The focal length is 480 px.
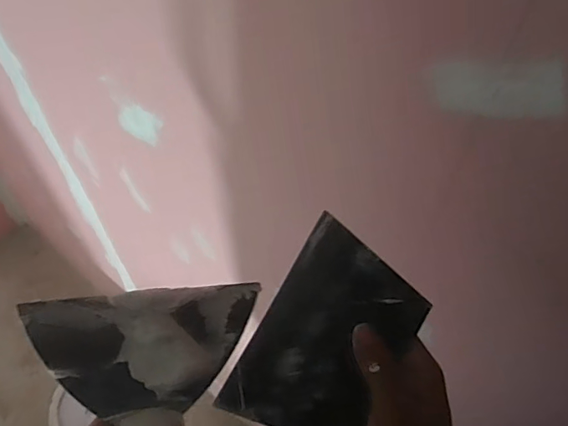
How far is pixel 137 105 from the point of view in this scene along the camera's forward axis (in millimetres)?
626

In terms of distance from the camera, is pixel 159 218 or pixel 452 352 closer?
pixel 452 352

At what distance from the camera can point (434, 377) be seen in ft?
1.083

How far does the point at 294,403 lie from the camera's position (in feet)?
1.039

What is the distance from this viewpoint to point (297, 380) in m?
0.319

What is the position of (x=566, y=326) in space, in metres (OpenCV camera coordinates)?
(0.264, 0.108, 0.471)

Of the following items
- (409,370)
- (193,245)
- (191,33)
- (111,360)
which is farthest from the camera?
(193,245)

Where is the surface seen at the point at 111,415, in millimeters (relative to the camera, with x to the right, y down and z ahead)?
(-108, 127, 286)

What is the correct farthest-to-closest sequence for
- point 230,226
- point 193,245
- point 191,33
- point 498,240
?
point 193,245 > point 230,226 > point 498,240 > point 191,33

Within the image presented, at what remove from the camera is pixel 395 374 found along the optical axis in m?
0.316

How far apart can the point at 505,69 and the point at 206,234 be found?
21.76 inches

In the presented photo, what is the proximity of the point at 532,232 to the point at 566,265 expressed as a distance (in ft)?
0.141

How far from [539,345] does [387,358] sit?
27.4 centimetres

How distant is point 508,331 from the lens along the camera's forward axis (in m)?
0.535

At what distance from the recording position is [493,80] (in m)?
0.297

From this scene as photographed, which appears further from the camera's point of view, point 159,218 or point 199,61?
point 159,218

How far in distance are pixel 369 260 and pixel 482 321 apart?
11.47 inches

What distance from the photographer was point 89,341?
10.77 inches

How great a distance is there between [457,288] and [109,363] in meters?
0.421

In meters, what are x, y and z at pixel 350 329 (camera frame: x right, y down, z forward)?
(0.044, 0.079, 0.326)

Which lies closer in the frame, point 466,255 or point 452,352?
point 466,255

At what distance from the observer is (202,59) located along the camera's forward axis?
46.5 cm

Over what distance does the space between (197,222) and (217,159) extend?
20.9 cm
